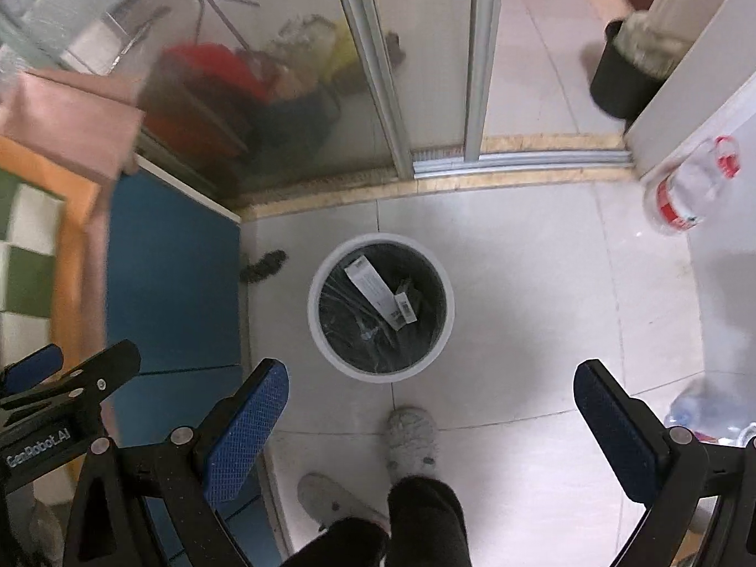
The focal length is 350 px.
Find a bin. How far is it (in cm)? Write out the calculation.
Location: (322, 331)
Endpoints: (381, 233), (381, 383)
Size in pixels = 383 - 233 = 150 px
Real size ≈ 25.7 cm
Distance from the camera = focal length · real size / size in pixels = 350 · 25.7 / 150 = 60.0 cm
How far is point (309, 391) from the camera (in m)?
0.808
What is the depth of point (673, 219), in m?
0.745
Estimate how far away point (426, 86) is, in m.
0.607
